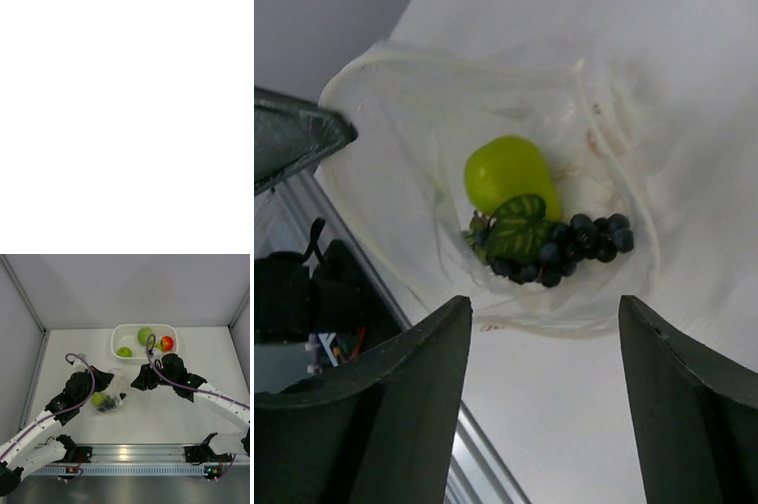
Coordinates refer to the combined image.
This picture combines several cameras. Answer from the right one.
How much further along its pointing direction must the tool tip go to reach the level of the green pear at 507,172, in millimetres? Answer in JSON.
=> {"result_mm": 192}
Does reaching the green pear at 507,172 mean moving the hand left or right? Answer in JSON.
=> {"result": "left"}
